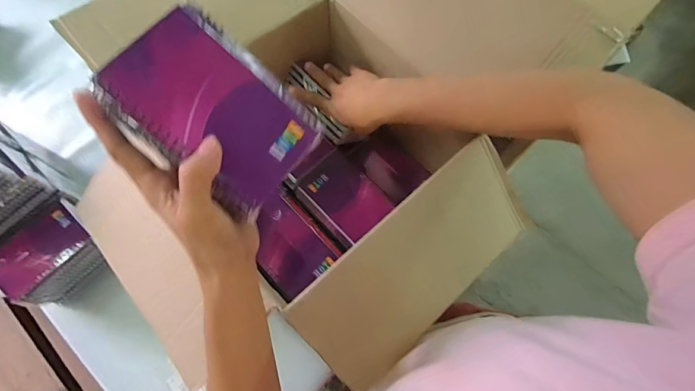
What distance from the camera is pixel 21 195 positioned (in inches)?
20.99

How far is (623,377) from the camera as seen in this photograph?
0.19 m

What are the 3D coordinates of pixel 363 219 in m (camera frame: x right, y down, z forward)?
(0.021, 0.033, 0.493)

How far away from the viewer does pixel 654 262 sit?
21.8 centimetres

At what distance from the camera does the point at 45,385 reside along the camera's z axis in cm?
125.6

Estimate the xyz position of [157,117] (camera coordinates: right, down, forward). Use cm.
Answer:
(-12.5, -5.1, 23.7)

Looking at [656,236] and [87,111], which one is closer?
[656,236]

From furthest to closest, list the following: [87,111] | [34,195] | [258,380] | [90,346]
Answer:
1. [90,346]
2. [34,195]
3. [258,380]
4. [87,111]

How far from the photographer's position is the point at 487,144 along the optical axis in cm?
41.5

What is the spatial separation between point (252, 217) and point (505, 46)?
0.30 meters

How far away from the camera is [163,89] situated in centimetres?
24.1

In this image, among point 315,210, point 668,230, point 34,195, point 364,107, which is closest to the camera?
point 668,230

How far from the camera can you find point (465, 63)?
395mm

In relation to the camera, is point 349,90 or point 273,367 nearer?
point 273,367

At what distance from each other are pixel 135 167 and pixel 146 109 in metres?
0.04

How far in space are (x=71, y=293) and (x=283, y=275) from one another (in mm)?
405

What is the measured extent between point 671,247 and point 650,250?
0.01m

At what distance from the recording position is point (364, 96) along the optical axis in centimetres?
44.5

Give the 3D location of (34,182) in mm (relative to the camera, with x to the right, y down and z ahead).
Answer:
(-467, -19, 539)

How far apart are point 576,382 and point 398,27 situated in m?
0.39

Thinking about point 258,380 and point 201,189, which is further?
point 258,380

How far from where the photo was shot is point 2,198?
1.694 ft

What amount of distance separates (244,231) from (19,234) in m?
0.54
